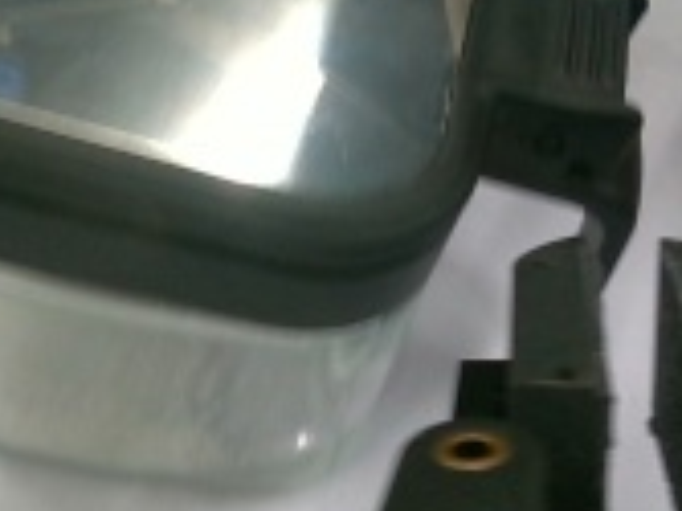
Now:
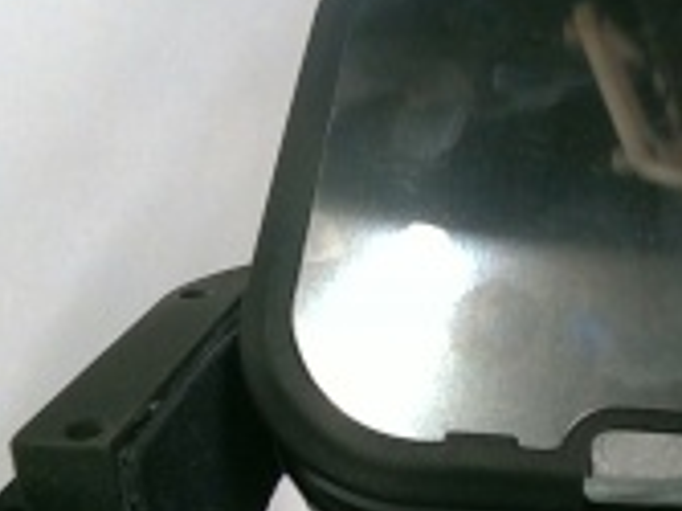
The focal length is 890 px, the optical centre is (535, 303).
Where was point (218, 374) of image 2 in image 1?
on the gripper
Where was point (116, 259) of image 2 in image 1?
out of view
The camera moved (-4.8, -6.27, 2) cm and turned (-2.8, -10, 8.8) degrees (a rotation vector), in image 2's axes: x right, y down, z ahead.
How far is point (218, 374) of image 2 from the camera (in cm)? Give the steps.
In image 1: it moves with the camera, so can't triangulate
Depth ~ 8.1 cm
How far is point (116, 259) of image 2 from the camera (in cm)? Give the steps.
In image 1: out of view, so can't triangulate
Depth ~ 18.6 cm
